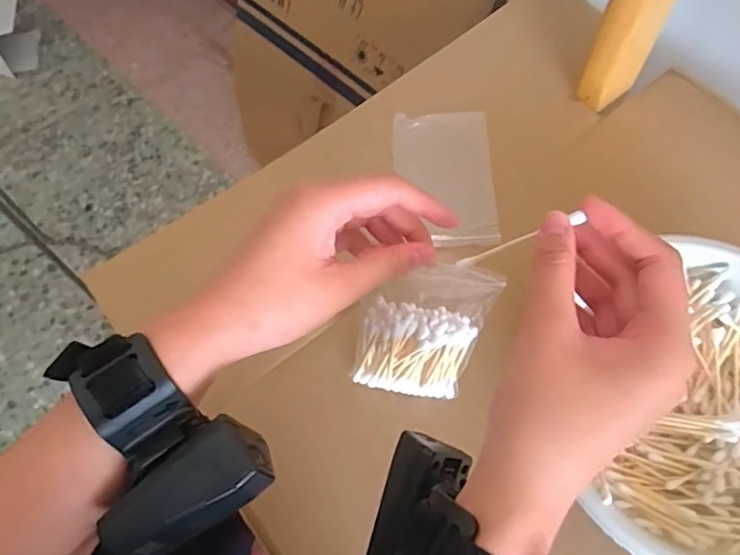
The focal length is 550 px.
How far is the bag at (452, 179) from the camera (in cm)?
46.7
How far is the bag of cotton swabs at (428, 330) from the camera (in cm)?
32.3
